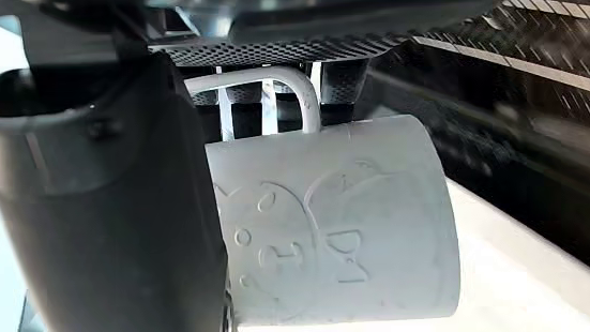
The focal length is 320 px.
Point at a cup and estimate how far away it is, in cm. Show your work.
Pixel: (337, 228)
Endpoints: (322, 130), (351, 321)
Span in pixels = √((351 − 322)² + (321 − 130)²) = 193 px
True span ≈ 5.7 cm
Depth = focal length × true span ÷ span in pixels = 320 × 5.7 ÷ 193 = 9.5 cm
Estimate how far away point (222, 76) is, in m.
0.106
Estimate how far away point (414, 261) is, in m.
0.091
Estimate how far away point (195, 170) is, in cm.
6.4
